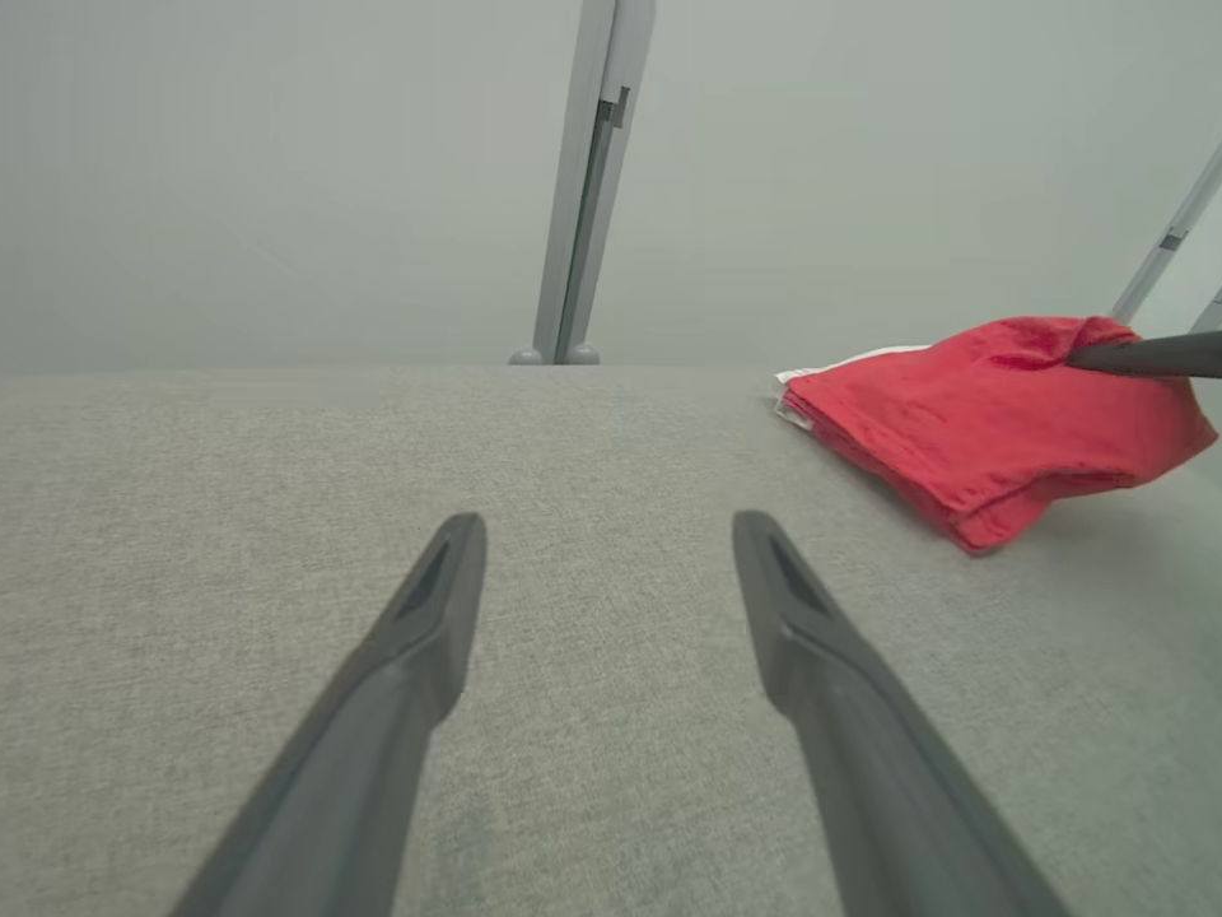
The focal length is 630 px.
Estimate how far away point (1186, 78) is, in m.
0.82
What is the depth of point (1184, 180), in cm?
94.8
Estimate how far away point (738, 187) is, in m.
0.68
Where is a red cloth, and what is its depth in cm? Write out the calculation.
Position in the image: (994, 431)
Opposite edges: (868, 469), (1186, 381)
Span in pixels = sqrt((1186 - 868)^2 + (469 - 381)^2) = 330 px
Real span ≈ 16.0 cm
Distance = focal length * real span / span in pixels = 630 * 16.0 / 330 = 30.5 cm
